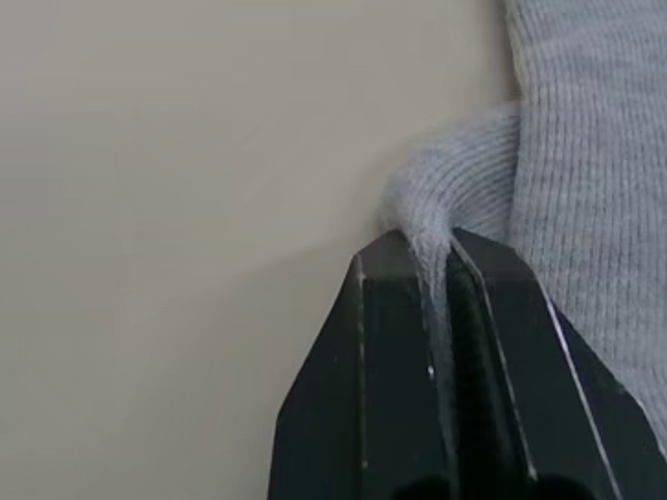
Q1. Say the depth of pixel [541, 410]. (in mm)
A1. I'd say 64 mm.

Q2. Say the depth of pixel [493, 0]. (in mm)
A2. I'd say 130 mm.

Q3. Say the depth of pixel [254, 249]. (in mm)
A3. I'd say 108 mm.

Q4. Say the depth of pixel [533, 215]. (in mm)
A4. I'd say 97 mm.

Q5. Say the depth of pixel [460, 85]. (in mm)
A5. I'd say 118 mm.

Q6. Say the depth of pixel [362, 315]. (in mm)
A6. I'd say 71 mm.

